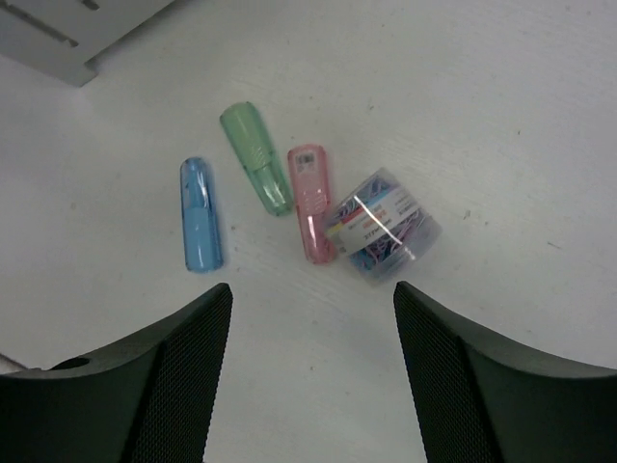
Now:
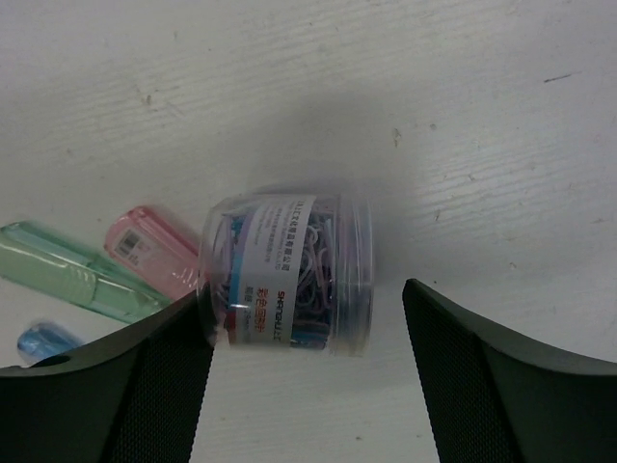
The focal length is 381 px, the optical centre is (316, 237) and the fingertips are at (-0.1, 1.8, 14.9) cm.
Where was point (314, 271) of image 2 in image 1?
[403, 229]
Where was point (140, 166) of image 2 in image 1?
[339, 130]
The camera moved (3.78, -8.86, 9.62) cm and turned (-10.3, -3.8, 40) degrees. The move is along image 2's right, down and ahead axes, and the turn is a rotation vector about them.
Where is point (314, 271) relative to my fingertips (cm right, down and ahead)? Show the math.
In image 1: (403, 229)
Lens distortion: small
Corrected for the turn = (403, 229) rotated by (10.3, 3.8, -40) degrees = (381, 98)
Shift in y = 98 - 271 = -173 px
Pixels from centre = 98 - 237 = -139 px
Depth = (focal length · move down - pixels from centre · move ahead) / shift = (381 · (-8.86) - (-139) · 9.62) / (-173) = (-3375.66 - (-1337.18)) / (-173) = -2038.48 / (-173) = 11.8 cm
Right of the camera = (x - centre x) · depth / focal length = (314 - 316) · 11.8 / 381 = -0.1 cm
Down from the camera = (y - centre y) · depth / focal length = (271 - 237) · 11.8 / 381 = 1.1 cm
From the fingertips = (right, down, depth) - fingertips = (-0.1, 1.1, 11.8) - (-0.1, 1.8, 14.9) = (0.0, -0.7, -3.1) cm
If I closed now, would that point be between the fingertips? no
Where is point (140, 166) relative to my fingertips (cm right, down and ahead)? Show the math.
In image 1: (339, 130)
Lens distortion: small
Corrected for the turn = (339, 130) rotated by (10.3, 3.8, -40) degrees = (261, 59)
Shift in x = 261 - 140 = 121 px
Pixels from centre = 261 - 316 = -55 px
Depth = (focal length · move right - pixels from centre · move ahead) / shift = (381 · 3.78 - (-55) · 9.62) / 121 = (1440.18 - (-529.1)) / 121 = 1969.28 / 121 = 16.3 cm
Right of the camera = (x - centre x) · depth / focal length = (140 - 316) · 16.3 / 381 = -7.5 cm
Down from the camera = (y - centre y) · depth / focal length = (166 - 237) · 16.3 / 381 = -3.0 cm
From the fingertips = (right, down, depth) - fingertips = (-7.5, -3.0, 16.3) - (-0.1, 1.8, 14.9) = (-7.4, -4.8, 1.4) cm
If I closed now, would that point be between the fingertips? no
